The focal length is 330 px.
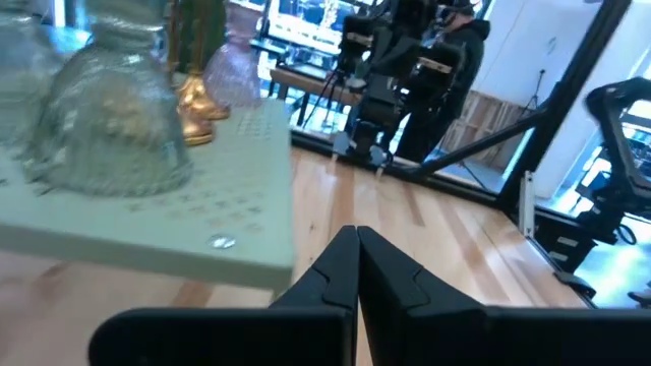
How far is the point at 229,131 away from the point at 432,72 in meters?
0.357

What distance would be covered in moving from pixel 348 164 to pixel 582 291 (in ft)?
1.647

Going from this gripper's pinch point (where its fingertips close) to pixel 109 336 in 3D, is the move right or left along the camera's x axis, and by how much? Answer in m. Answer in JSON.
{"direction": "left", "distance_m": 0.034}

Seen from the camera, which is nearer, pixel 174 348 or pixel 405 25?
pixel 174 348

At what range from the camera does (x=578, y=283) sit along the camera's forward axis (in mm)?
549

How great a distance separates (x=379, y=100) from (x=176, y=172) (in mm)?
594

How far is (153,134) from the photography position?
0.547ft

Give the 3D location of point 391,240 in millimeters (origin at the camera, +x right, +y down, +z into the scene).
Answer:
(98, 83, 510)

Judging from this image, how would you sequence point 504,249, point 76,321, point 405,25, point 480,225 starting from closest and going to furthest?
point 76,321, point 405,25, point 504,249, point 480,225

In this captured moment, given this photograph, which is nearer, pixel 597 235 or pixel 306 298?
pixel 306 298

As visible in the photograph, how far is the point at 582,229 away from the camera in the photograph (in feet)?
2.667

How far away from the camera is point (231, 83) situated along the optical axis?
339 mm

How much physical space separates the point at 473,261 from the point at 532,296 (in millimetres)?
92

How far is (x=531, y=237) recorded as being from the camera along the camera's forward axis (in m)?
0.698

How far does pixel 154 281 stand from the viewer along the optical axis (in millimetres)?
307

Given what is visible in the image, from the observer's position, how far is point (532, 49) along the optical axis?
3.266 m

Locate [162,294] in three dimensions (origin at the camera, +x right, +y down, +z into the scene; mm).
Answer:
(-150, 97, 297)

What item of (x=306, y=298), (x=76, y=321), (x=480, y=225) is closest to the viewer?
(x=306, y=298)

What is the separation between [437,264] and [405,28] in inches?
13.93

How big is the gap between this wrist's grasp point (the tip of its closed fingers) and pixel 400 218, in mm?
502

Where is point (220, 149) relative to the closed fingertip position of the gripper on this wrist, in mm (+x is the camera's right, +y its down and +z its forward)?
(-89, -46, 132)

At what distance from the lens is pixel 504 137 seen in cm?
72.6

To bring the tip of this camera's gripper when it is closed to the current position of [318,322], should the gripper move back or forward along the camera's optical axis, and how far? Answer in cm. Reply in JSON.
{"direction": "back", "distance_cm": 7.5}

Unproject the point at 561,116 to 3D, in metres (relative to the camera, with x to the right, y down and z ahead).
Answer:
(0.510, -0.154, 0.710)

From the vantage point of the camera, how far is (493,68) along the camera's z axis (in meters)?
3.414

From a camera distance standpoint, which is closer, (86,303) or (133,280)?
(86,303)

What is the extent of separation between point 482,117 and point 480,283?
374.5 cm
